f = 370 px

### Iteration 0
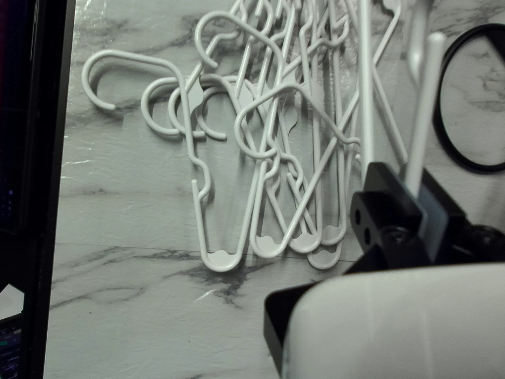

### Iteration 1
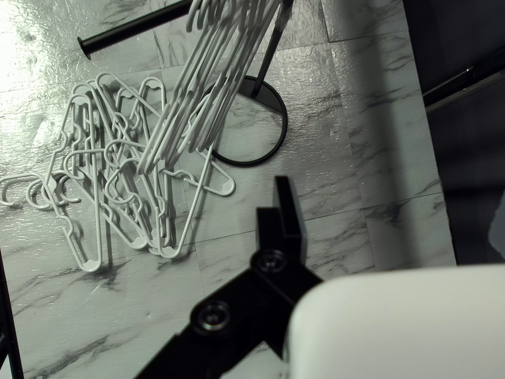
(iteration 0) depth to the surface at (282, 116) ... 14.3 inches.
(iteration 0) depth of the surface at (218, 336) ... 13.9 inches.
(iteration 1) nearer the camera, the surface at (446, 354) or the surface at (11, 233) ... The surface at (446, 354).
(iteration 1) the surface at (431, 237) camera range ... 27.2 inches.
